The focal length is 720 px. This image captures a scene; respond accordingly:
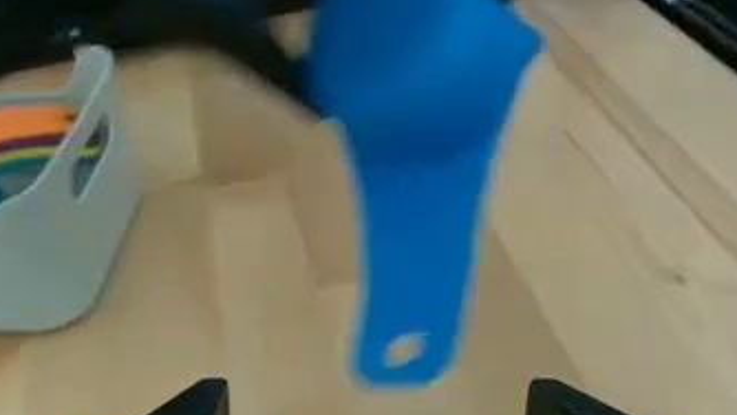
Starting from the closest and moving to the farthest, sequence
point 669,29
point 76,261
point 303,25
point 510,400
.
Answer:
point 510,400 < point 76,261 < point 669,29 < point 303,25

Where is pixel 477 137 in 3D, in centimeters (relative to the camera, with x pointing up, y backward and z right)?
(2.0, -21.7, 3.1)

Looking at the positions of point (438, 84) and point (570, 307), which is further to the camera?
point (570, 307)

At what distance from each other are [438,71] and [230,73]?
33.3cm

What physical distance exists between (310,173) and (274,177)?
0.021m

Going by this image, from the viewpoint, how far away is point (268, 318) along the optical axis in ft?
1.084

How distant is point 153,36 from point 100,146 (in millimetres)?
194

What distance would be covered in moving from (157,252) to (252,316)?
74 mm

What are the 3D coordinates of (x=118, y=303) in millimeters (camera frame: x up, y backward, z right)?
(-48, -345, -125)

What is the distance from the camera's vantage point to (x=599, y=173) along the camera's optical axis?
1.300ft

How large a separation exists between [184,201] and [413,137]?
0.223m

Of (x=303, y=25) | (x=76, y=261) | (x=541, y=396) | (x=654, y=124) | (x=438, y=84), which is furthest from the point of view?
(x=303, y=25)

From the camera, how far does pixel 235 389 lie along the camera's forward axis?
299 millimetres

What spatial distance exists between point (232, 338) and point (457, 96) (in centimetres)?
17.0

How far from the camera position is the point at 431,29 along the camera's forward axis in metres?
0.206

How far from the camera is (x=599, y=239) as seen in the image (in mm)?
357

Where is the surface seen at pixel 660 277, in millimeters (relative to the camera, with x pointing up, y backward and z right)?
(-32, -335, 132)

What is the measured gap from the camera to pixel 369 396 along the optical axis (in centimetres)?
29.3

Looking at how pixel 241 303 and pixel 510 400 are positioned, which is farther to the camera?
pixel 241 303

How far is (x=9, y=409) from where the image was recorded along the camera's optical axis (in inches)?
11.72

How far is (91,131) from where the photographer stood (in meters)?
0.340

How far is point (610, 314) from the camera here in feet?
1.048
